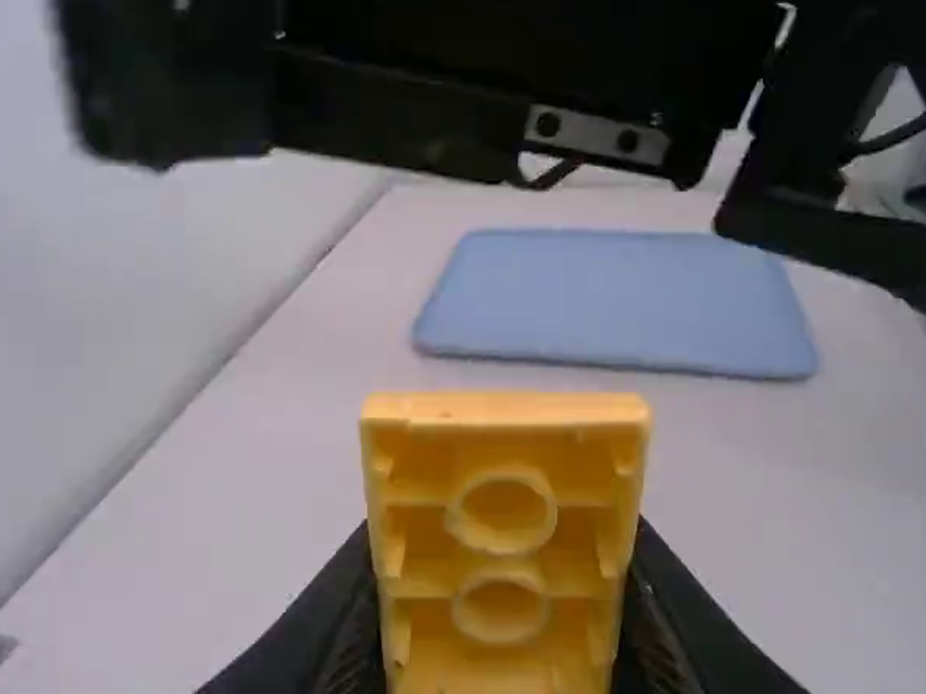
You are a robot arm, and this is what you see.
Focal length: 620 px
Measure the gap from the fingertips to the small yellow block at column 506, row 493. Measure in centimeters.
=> 2.6
